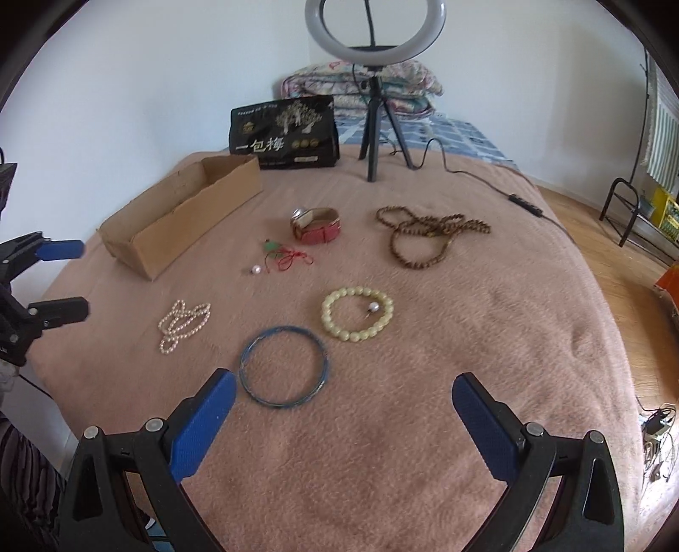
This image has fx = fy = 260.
[INFO] the spot at pixel column 397, row 263 distance to camera (centimetres): 26.1
[INFO] deeper of the spot at pixel column 497, row 203 and the spot at pixel column 472, row 381: spot at pixel column 497, row 203
[INFO] the spot at pixel column 350, row 165/the spot at pixel column 423, row 387 farther from lens: spot at pixel column 350, row 165
[INFO] sensor-to-spot at pixel column 521, row 190 distance (centimetres): 41.9
